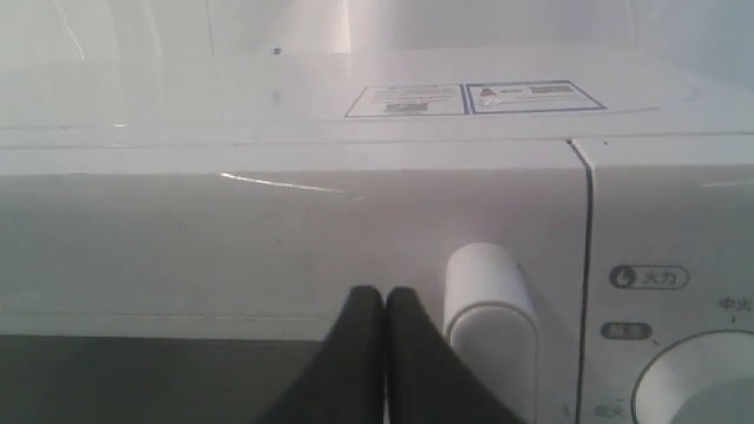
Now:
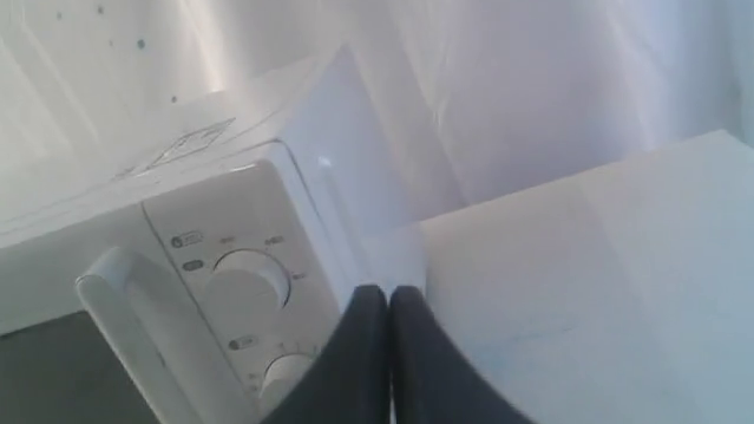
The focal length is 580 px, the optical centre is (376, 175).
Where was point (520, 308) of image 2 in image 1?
out of view
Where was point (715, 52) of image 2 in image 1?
out of view
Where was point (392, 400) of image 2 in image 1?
on the gripper
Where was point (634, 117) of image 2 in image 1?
out of view
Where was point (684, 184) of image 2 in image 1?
out of view
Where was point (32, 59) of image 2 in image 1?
out of view
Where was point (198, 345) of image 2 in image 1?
out of view
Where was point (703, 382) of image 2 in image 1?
out of view
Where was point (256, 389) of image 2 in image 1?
out of view
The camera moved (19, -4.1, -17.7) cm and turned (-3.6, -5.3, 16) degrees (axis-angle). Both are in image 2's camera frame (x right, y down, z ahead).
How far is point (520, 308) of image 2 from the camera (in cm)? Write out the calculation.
In image 1: out of view, so can't triangulate
Depth: about 52.7 cm
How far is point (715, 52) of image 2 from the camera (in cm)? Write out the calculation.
In image 1: out of view, so can't triangulate
Depth: about 69.9 cm
